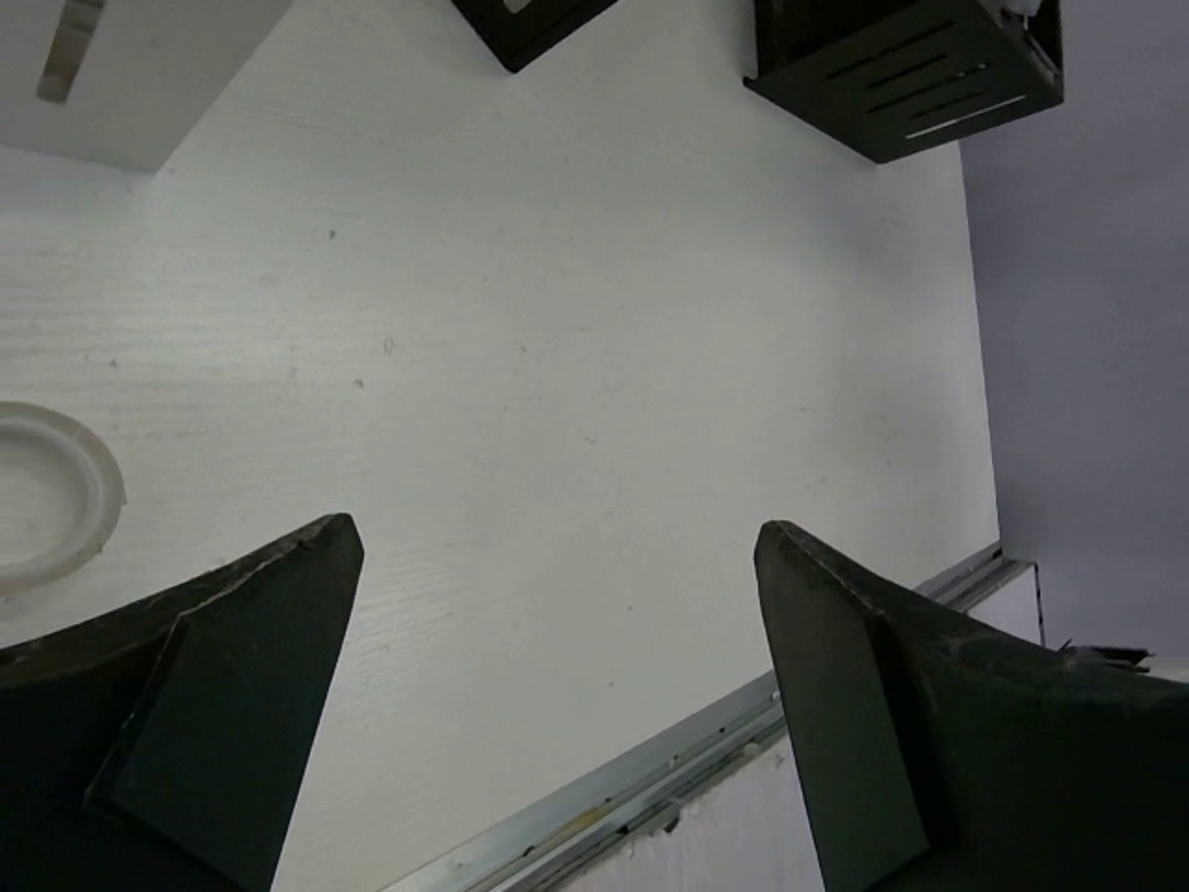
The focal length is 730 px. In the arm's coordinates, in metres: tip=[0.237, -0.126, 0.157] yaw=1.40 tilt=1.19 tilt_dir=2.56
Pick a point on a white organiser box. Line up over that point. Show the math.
White organiser box: at (151, 64)
Going straight down, the gripper lands at: (281, 541)
Gap right in the picture ≈ -0.065 m
Gap up in the picture ≈ 0.108 m
Picture right, in the arm's axes = (cos(yaw), sin(yaw)) = (cos(1.40), sin(1.40)) = (0.170, 0.985)
Picture up, in the arm's axes = (-sin(yaw), cos(yaw)) = (-0.985, 0.170)
Move = gap right · picture right + gap up · picture up = -0.065 · (0.170, 0.985) + 0.108 · (-0.985, 0.170) = (-0.117, -0.046) m
Goal = tip + move = (0.237, -0.126) + (-0.117, -0.046) = (0.120, -0.172) m
Distance to move = √((-0.117)² + (-0.046)²) = 0.126 m
Lined up to begin with (within 0.02 m)? 0.126 ≥ 0.02, so no
